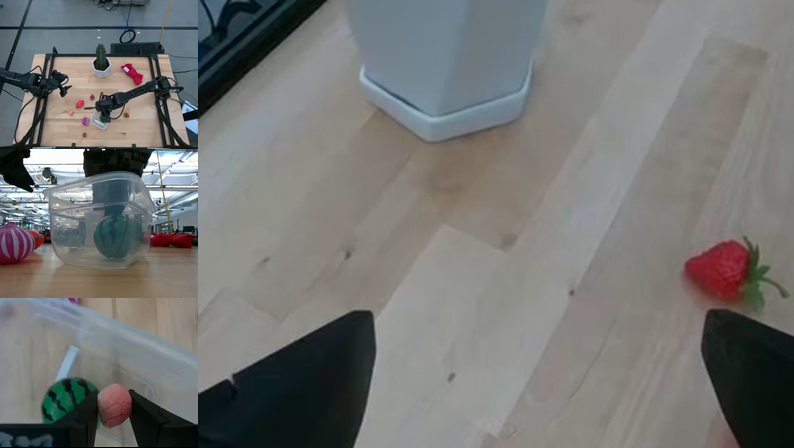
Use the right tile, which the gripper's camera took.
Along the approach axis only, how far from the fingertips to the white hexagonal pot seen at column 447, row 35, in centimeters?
22.0 centimeters
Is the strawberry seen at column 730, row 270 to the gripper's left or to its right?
Right
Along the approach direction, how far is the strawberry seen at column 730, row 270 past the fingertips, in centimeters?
17.7 centimeters
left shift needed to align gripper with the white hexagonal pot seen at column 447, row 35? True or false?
True
